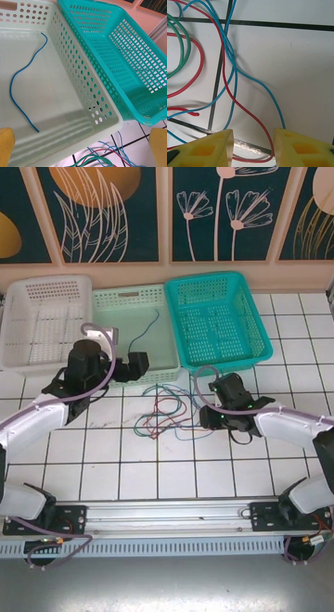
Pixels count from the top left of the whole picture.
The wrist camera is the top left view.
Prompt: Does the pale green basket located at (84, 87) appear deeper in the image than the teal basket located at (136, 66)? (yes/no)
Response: No

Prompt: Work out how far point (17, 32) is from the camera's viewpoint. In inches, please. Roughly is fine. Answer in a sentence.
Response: Relative to the camera, point (17, 32) sits at a depth of 14 inches.

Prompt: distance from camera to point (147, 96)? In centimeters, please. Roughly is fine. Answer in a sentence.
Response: Point (147, 96) has a depth from the camera of 43 centimeters.

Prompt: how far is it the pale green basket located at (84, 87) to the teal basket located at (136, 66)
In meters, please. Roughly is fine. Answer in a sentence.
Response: distance from the pale green basket located at (84, 87) to the teal basket located at (136, 66) is roughly 0.24 meters

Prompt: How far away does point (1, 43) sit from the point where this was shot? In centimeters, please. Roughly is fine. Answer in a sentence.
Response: Point (1, 43) has a depth from the camera of 31 centimeters.

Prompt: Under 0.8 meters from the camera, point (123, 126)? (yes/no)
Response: Yes

